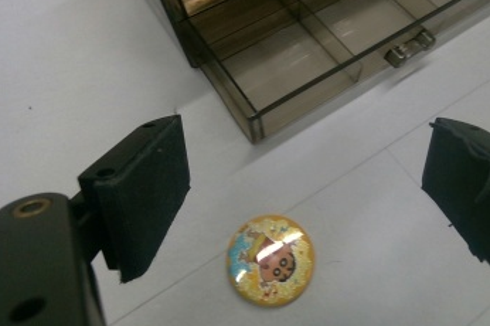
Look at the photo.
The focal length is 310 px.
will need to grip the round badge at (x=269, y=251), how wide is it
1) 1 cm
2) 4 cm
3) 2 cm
2

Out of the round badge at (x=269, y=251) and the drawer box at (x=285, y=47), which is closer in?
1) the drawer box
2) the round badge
2

